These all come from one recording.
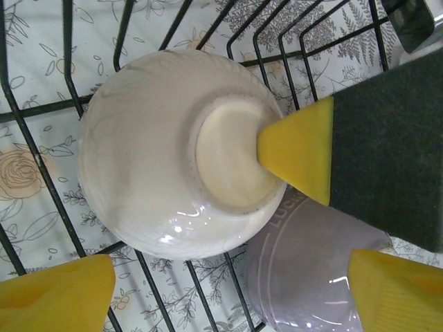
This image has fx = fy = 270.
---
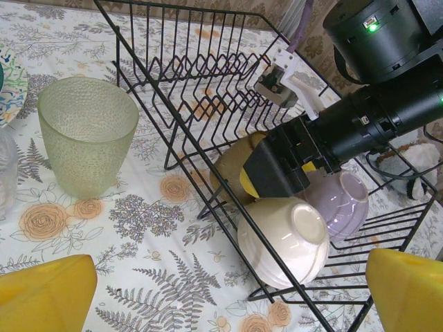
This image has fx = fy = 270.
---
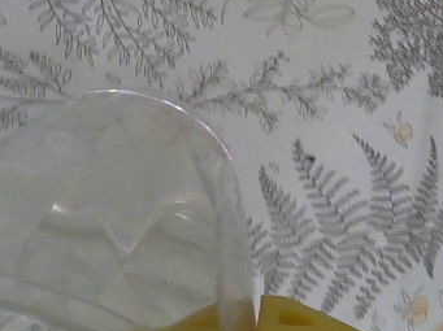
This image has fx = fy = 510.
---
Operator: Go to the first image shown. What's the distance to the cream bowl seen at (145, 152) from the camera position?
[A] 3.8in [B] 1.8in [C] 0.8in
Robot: [A] 3.8in
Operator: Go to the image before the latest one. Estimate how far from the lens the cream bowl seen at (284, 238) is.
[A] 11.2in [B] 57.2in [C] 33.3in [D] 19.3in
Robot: [A] 11.2in
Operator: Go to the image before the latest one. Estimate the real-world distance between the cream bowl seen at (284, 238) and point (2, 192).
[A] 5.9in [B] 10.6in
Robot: [B] 10.6in
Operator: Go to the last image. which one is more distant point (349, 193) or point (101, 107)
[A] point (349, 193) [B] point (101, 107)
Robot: [A] point (349, 193)
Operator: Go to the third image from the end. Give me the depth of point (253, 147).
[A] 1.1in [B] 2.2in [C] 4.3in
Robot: [C] 4.3in
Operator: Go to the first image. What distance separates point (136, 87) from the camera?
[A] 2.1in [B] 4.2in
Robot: [B] 4.2in
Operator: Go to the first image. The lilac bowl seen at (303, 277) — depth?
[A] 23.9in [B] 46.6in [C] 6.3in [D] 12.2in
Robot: [C] 6.3in
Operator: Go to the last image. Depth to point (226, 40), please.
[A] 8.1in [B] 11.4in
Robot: [A] 8.1in
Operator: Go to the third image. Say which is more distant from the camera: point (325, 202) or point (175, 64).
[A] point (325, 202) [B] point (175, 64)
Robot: [A] point (325, 202)
